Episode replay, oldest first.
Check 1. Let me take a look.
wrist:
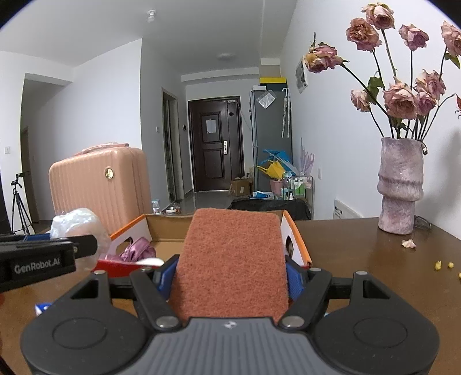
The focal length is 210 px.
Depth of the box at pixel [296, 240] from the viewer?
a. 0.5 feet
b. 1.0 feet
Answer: b. 1.0 feet
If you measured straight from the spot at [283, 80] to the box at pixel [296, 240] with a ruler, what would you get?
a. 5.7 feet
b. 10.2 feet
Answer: b. 10.2 feet
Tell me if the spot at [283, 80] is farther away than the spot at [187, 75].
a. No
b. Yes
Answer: a. No
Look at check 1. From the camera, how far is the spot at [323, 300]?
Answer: 0.2 feet
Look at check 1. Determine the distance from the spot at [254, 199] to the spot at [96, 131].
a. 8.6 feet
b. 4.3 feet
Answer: a. 8.6 feet
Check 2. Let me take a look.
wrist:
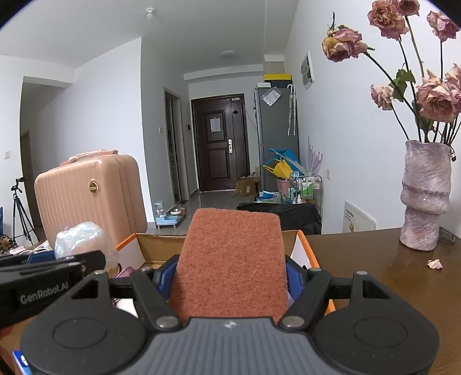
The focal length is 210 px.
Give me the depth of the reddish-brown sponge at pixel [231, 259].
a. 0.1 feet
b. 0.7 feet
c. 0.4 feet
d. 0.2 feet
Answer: c. 0.4 feet
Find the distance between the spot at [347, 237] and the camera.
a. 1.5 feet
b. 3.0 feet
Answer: a. 1.5 feet
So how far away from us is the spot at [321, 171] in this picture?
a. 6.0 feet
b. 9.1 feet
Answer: a. 6.0 feet
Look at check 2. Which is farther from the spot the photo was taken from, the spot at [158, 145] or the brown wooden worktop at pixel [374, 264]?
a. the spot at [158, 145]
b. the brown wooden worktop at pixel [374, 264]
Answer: a. the spot at [158, 145]
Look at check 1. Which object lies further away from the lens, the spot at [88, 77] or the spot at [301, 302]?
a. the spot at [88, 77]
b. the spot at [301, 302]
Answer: a. the spot at [88, 77]
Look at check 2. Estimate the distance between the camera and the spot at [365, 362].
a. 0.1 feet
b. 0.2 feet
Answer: a. 0.1 feet
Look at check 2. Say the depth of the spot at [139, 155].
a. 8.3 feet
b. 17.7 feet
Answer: a. 8.3 feet
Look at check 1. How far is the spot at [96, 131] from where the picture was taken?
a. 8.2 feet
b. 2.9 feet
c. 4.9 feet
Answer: a. 8.2 feet
